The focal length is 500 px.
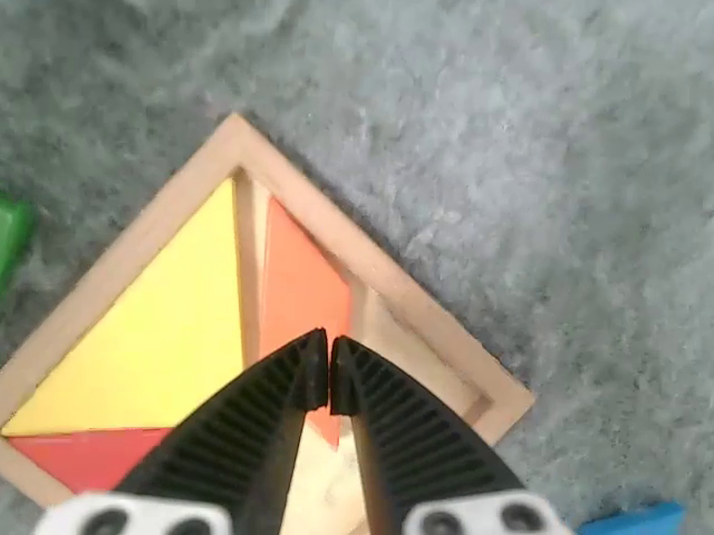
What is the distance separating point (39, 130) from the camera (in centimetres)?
13.9

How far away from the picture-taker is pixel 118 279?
0.141 metres

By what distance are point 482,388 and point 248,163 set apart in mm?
98

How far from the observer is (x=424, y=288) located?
0.512 feet

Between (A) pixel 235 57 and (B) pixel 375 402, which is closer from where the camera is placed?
(B) pixel 375 402

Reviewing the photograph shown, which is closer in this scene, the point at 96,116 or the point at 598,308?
the point at 96,116

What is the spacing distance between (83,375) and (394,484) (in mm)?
106

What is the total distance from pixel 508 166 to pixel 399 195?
3.4cm

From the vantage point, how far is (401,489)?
0.264 feet

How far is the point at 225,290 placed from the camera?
0.143 m

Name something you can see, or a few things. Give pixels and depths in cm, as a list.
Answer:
- tray [169, 205]: 14.0 cm

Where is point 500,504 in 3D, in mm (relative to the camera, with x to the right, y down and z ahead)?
(20, 35, 75)

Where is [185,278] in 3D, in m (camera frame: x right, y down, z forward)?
(-0.051, 0.003, 0.142)

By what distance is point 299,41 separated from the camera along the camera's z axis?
14.2cm

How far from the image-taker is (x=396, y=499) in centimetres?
7.9

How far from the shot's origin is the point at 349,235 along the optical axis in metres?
0.149
